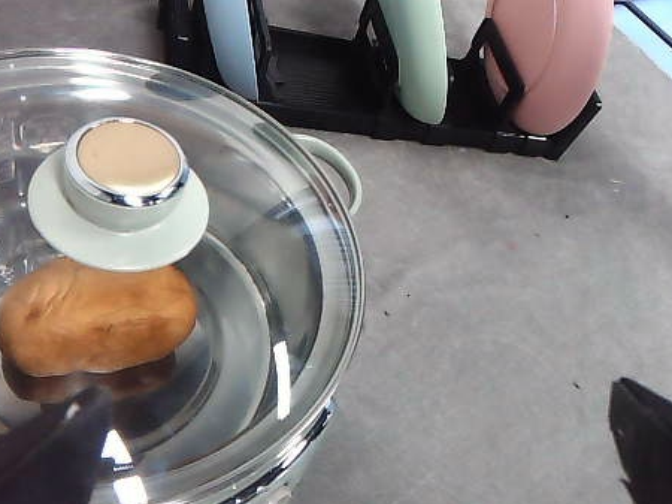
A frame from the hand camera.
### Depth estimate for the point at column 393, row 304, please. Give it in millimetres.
524 mm

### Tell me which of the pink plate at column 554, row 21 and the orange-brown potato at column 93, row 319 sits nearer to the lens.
the orange-brown potato

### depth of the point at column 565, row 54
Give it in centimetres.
55.7 cm

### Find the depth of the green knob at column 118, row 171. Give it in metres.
0.267 m

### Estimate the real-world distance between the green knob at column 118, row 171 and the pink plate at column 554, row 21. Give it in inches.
16.7 in

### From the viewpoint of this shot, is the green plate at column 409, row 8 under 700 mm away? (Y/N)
Y

